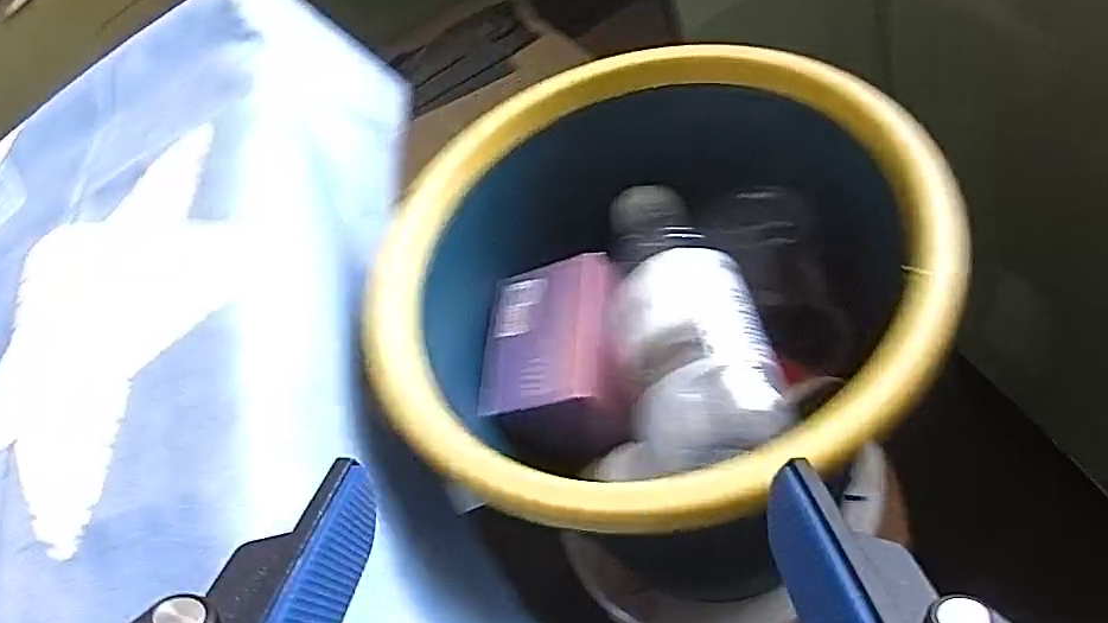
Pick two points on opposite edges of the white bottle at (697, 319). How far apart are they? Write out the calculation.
Physical span ≈ 5.7 cm
Opposite edges: (616, 340), (754, 305)
Span in pixels = sqrt((754 - 616)^2 + (340 - 305)^2) = 142 px
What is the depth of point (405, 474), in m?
0.28
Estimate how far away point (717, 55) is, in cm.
32.7
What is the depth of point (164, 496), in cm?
20.3
